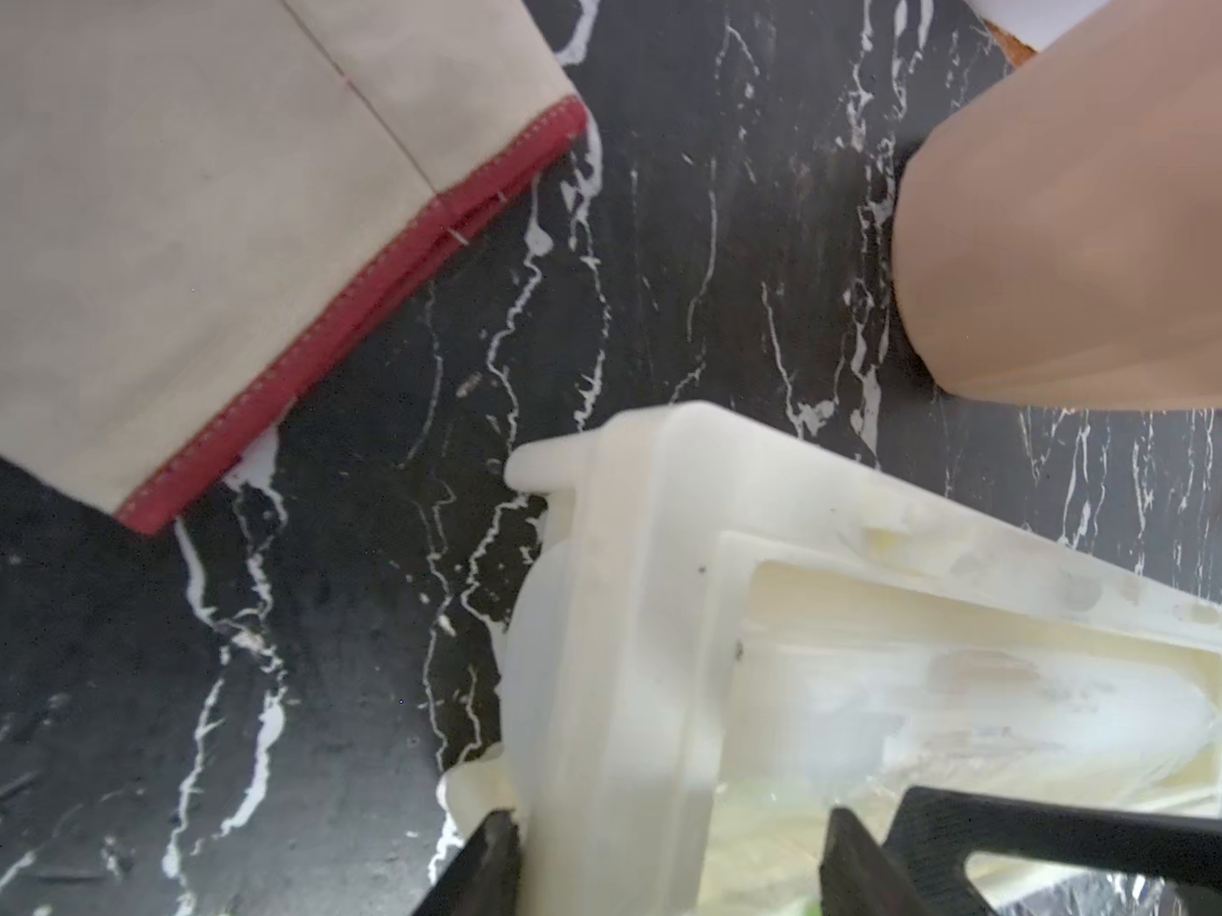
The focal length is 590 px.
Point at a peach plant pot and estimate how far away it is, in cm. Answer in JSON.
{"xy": [1125, 210], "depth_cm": 15.6}
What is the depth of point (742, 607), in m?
0.089
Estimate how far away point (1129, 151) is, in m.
0.153
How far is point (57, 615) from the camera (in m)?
0.102
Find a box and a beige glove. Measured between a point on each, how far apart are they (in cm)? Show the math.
Box: pixel (653, 590), depth: about 8.1 cm
Beige glove: pixel (127, 227), depth: about 9.9 cm
Difference across the image: about 10.6 cm
Depth difference = 9.9 - 8.1 = 1.8 cm
Total distance = sqrt(difference across the image^2 + depth difference^2) = sqrt(10.6^2 + 1.8^2) = 10.8 cm
